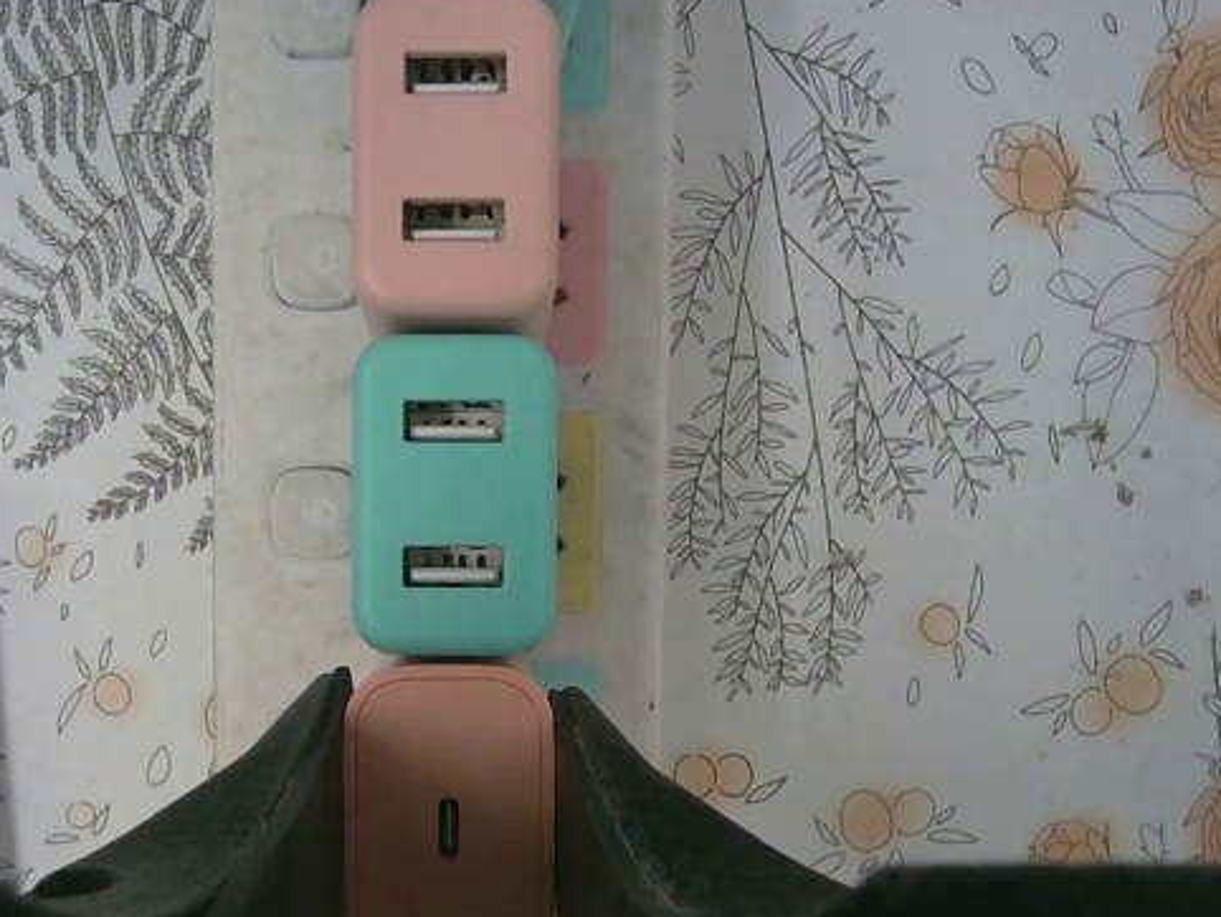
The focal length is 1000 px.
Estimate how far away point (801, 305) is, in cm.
19.8
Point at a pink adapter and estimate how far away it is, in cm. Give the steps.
Pixel: (457, 72)
Endpoints: (355, 165), (558, 165)
Size in the image = 558 - 355 = 203 px
Physical size: about 2.5 cm
Distance = focal length * physical size / size in the image = 1000 * 2.5 / 203 = 12.3 cm
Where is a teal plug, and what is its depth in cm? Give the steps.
Pixel: (452, 409)
Endpoints: (454, 335), (454, 654)
Size in the image = 654 - 335 = 319 px
Physical size: about 4.0 cm
Distance = focal length * physical size / size in the image = 1000 * 4.0 / 319 = 12.5 cm
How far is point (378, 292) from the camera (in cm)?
12.2
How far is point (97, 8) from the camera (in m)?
0.194
